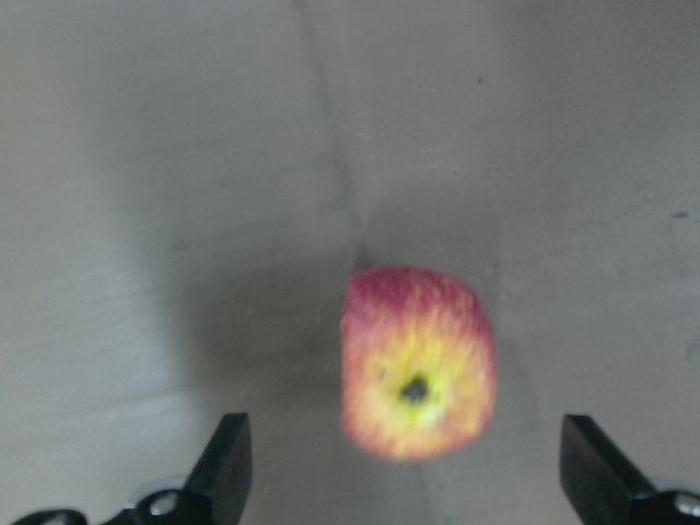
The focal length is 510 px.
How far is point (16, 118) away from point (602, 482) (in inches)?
9.60

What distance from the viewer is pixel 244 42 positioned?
203 millimetres

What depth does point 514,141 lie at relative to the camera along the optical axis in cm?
21.1

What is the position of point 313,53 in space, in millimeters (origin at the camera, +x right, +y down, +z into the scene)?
(-18, -83, 204)

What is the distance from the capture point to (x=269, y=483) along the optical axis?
0.795 feet

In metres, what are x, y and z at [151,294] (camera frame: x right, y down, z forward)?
(-0.092, 0.014, 0.225)

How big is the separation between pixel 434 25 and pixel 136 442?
0.743ft

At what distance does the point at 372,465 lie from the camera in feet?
0.787

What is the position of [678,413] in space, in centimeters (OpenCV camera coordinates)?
(14.8, 7.0, 23.5)

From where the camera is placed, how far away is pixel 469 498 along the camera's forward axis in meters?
0.243

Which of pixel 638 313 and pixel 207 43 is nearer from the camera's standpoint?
pixel 207 43

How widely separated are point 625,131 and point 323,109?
0.125 meters

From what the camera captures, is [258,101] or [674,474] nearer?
[258,101]

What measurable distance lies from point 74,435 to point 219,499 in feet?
0.555

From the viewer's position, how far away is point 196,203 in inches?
8.54

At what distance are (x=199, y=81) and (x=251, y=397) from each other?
0.139 meters

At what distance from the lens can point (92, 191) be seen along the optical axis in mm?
216

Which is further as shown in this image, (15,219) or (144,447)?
(144,447)

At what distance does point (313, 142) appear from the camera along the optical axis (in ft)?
0.693

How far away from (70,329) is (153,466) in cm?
7.5

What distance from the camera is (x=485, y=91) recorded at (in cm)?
20.7
